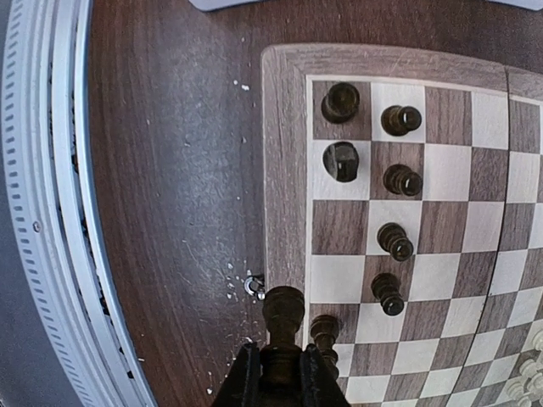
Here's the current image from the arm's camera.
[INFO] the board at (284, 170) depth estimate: 0.15 m
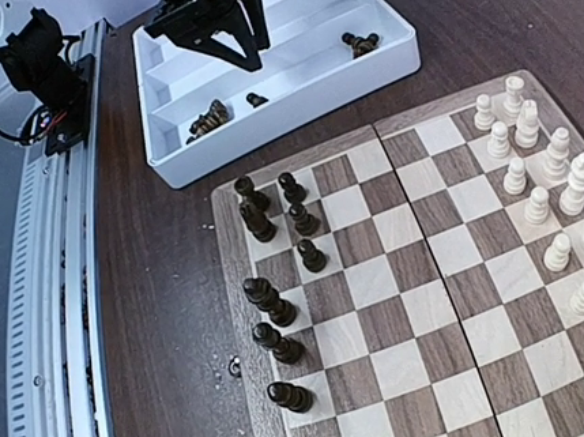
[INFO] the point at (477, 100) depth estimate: 0.34 m
